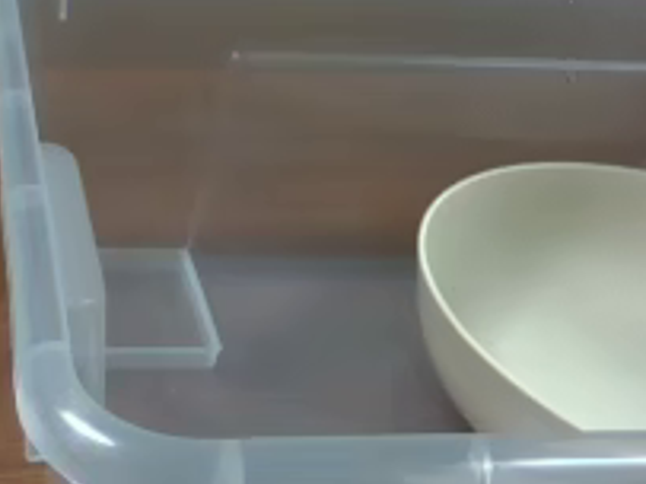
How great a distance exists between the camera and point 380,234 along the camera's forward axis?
18.55 inches

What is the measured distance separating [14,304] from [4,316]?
0.726ft

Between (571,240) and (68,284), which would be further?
(571,240)

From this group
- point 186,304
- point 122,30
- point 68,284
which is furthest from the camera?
point 186,304

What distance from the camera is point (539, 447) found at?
7.25 inches

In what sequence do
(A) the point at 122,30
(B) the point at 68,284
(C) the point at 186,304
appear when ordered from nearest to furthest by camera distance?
(B) the point at 68,284
(A) the point at 122,30
(C) the point at 186,304

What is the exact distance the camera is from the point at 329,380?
404mm

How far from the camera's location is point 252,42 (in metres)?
0.404

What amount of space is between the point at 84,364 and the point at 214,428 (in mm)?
191

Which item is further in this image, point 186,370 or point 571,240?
point 571,240

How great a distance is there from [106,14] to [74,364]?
23.1 centimetres

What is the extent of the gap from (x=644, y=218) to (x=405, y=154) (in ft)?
0.306

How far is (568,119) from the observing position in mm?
469

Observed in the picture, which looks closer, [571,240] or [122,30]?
[122,30]

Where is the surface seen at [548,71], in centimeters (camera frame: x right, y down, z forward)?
(8.6, -6.9, 45.4)

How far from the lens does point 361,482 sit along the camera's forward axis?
0.564ft

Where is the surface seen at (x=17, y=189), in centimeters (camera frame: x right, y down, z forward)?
(-6.6, -1.2, 21.9)

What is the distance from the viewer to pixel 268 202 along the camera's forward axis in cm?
44.5

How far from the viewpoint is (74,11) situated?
37.3 centimetres

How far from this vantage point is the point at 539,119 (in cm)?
46.5

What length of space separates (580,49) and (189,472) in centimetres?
33.4

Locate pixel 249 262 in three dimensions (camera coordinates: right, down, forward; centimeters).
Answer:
(-3.3, 0.9, 45.4)

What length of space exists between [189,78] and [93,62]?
0.039 meters
